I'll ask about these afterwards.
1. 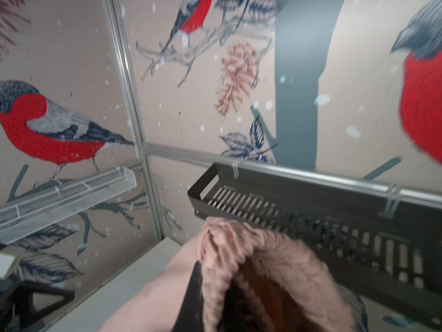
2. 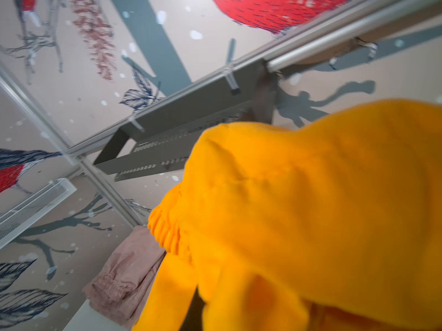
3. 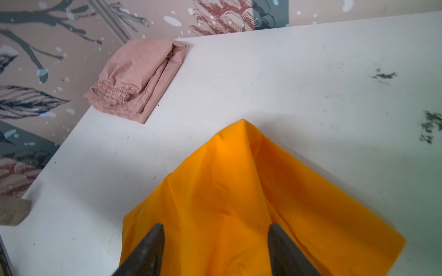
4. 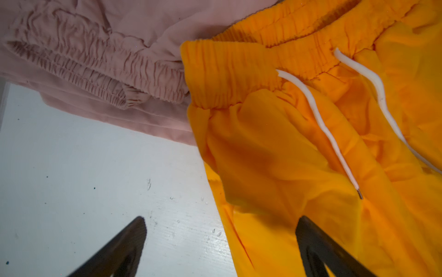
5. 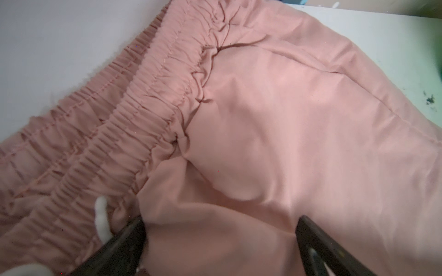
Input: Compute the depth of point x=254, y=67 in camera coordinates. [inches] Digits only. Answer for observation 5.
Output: 5.1
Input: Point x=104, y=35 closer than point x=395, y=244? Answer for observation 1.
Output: nope
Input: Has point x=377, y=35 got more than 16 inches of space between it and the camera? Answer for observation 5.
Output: nope
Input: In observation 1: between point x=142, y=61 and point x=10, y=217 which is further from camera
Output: point x=142, y=61
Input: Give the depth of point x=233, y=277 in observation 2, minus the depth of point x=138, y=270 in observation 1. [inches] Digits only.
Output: -24.7
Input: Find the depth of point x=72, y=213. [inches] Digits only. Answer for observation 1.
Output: 19.9
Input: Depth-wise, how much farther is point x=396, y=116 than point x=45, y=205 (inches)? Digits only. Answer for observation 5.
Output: 3.4
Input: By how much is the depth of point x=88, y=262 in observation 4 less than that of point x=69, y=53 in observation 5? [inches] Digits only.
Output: 1.5
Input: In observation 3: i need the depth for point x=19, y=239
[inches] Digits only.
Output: 16.2
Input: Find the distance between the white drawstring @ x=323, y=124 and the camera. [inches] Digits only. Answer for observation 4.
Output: 5.7
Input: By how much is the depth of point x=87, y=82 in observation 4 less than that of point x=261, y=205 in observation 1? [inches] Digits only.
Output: 10.5
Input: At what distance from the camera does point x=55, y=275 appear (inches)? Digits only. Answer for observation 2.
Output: 26.8
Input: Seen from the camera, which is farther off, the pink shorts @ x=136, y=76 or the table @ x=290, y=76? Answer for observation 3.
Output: pink shorts
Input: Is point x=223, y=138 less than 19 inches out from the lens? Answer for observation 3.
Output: yep
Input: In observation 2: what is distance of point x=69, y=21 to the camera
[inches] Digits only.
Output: 17.2
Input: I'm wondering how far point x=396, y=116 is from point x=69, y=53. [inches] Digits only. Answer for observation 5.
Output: 11.7
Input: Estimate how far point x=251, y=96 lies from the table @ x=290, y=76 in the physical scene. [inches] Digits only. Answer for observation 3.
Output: 3.3
